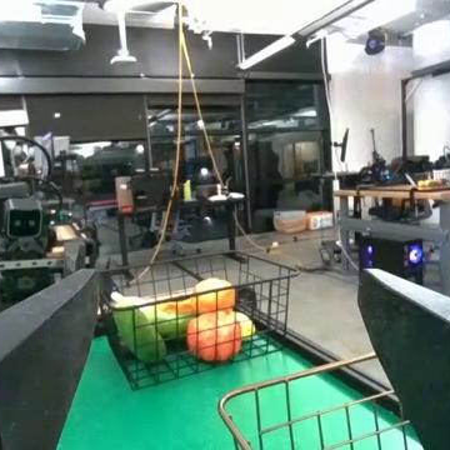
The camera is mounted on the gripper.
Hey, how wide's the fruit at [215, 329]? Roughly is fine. Approximately 80 mm.
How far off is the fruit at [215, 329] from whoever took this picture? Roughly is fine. Somewhere near 584 mm.
